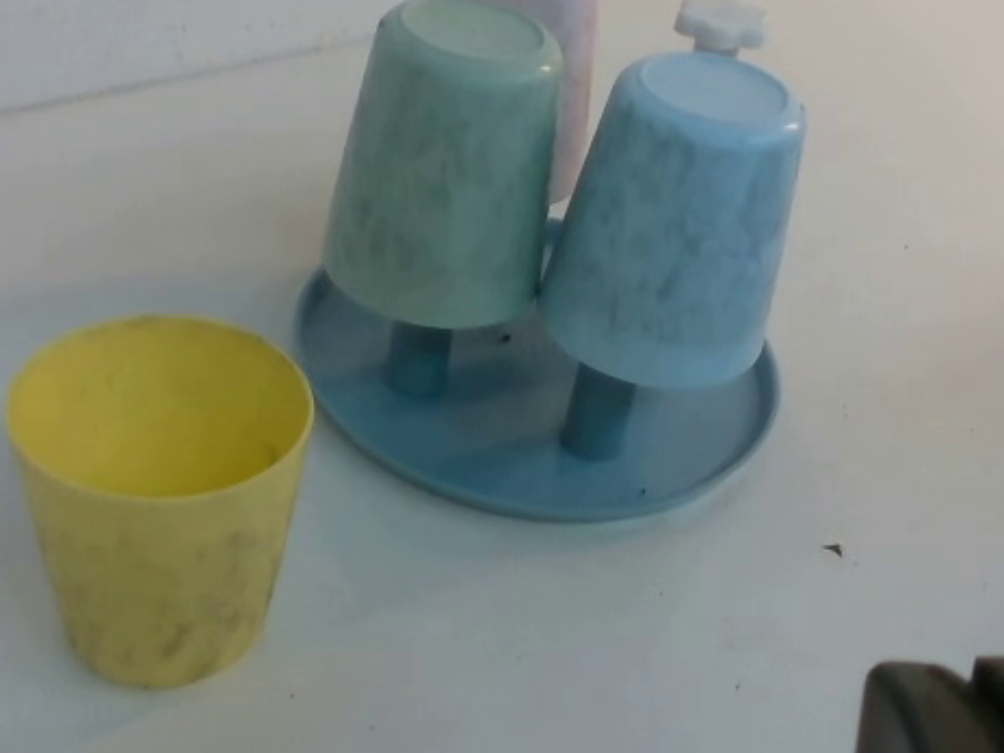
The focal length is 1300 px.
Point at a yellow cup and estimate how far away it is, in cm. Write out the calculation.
Position in the image: (159, 429)
Opposite edges: (134, 319), (229, 666)
Size in the image = √((229 - 134)² + (666 - 319)²) = 360 px
True size ≈ 10.2 cm
Depth = focal length · true size / size in the image = 1300 · 10.2 / 360 = 36.8 cm
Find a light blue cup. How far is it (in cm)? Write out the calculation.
Position in the image: (658, 288)
Opposite edges: (638, 384), (707, 53)
Size in the image = √((707 - 638)² + (384 - 53)²) = 338 px
True size ≈ 10.4 cm
Depth = focal length · true size / size in the image = 1300 · 10.4 / 338 = 40.0 cm
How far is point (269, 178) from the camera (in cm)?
60.0
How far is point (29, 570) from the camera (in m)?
0.40
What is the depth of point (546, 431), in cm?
47.9
